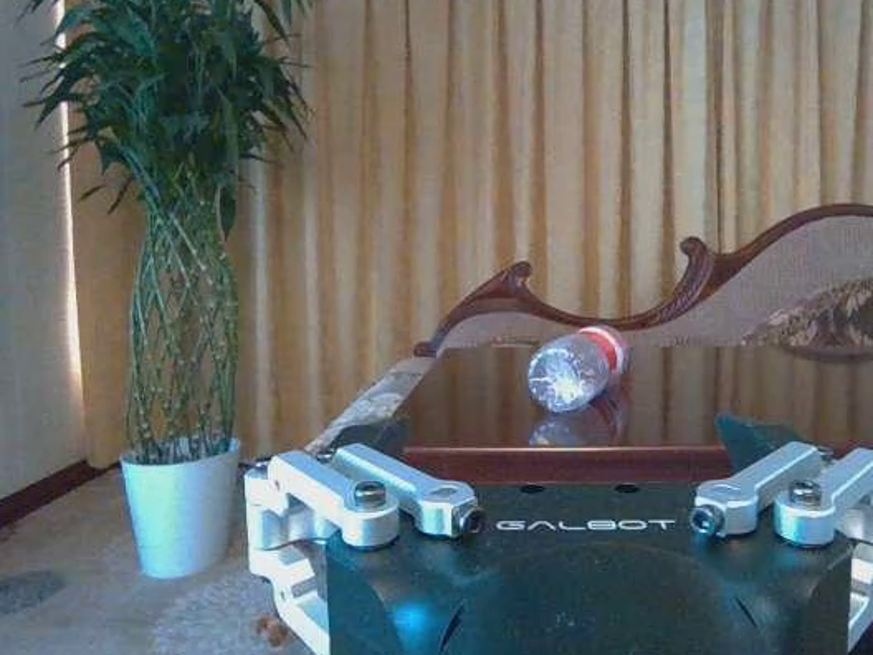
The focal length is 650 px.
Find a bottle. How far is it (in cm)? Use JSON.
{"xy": [571, 368], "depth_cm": 57.6}
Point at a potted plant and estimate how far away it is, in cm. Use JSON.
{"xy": [174, 85], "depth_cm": 180.7}
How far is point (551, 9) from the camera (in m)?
2.57
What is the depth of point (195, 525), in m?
1.88
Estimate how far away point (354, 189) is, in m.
2.60
